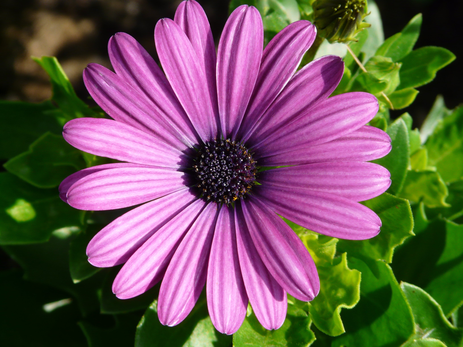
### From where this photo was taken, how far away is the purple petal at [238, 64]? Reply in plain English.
The purple petal at [238, 64] has a depth from the camera of 109 millimetres.

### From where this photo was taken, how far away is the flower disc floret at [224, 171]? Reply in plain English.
The flower disc floret at [224, 171] has a depth from the camera of 127 millimetres.

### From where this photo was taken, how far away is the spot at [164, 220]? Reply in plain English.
The spot at [164, 220] has a depth from the camera of 115 millimetres.

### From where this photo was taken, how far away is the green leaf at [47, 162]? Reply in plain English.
The green leaf at [47, 162] has a depth from the camera of 128 millimetres.

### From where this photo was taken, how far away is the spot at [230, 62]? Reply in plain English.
The spot at [230, 62] has a depth from the camera of 109 millimetres.

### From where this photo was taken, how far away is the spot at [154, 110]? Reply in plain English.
The spot at [154, 110] has a depth from the camera of 112 millimetres.

